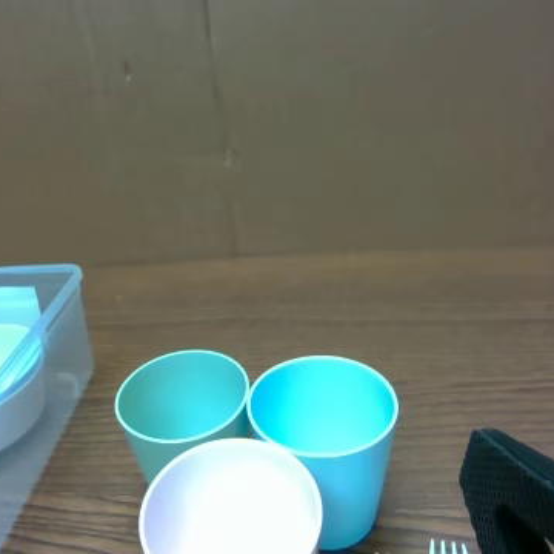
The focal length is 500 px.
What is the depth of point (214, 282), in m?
0.587
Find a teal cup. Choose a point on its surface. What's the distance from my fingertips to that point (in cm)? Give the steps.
Where the fingertips would meet: at (217, 458), depth: about 9.5 cm
Teal cup: at (323, 400), depth: about 29.5 cm
Forward = object depth - fingertip depth = 29.5 - 9.5 = 20.0 cm
Right of the fingertips: about 6.2 cm
Down from the fingertips: about 3.9 cm
Straight-line distance = sqrt(forward^2 + right^2 + down^2) = sqrt(20.0^2 + 6.2^2 + 3.9^2) = 21.3 cm
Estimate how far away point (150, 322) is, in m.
0.523
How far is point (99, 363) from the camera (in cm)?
46.6
